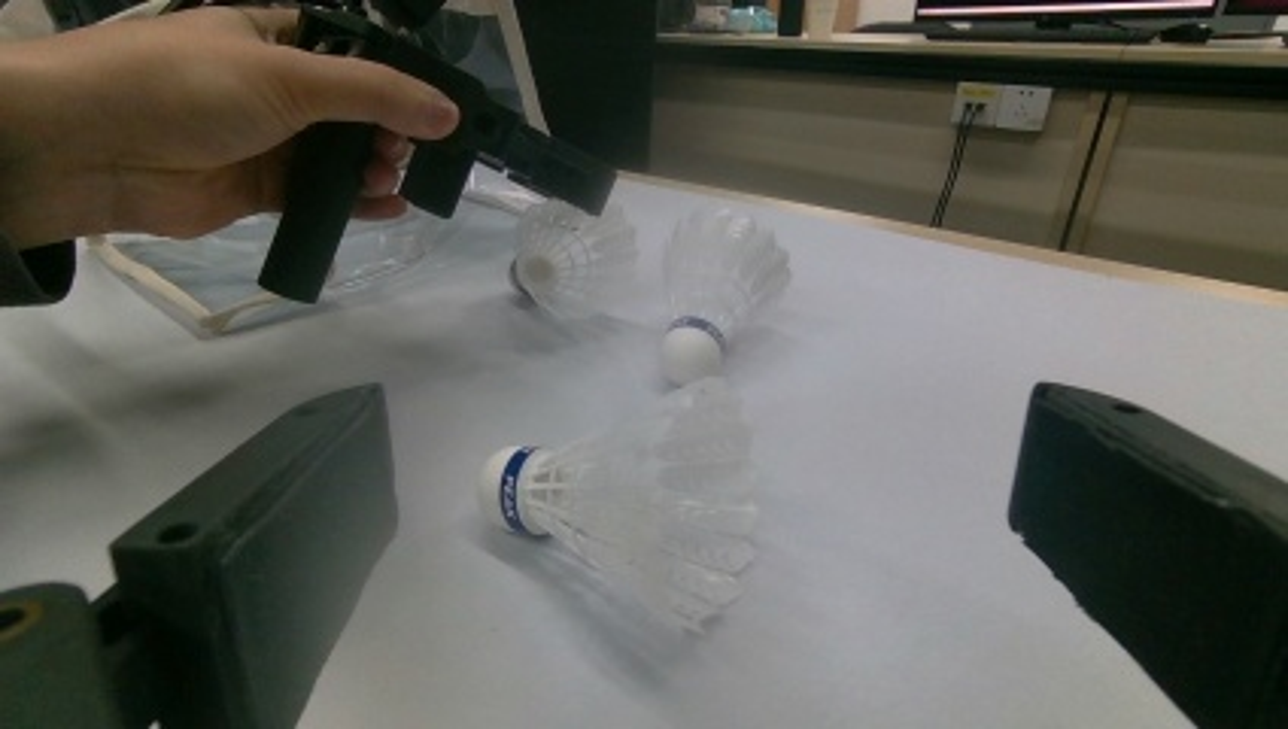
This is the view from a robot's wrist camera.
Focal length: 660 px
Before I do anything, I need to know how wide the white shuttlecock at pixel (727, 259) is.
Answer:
5.0 centimeters
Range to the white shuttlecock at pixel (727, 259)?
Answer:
28.9 centimeters
